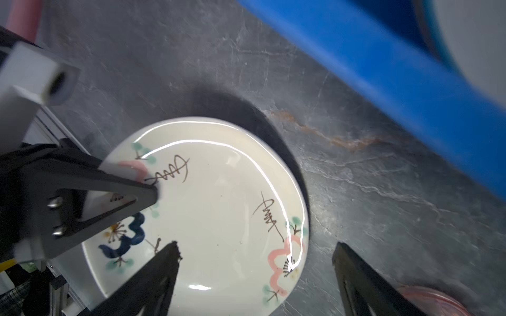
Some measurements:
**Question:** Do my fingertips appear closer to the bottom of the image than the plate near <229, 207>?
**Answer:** Yes.

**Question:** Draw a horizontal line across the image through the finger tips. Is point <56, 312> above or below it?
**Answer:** Below.

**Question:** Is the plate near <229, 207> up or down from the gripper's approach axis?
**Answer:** Down.

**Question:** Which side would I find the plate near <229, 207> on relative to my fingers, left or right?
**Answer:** Left.

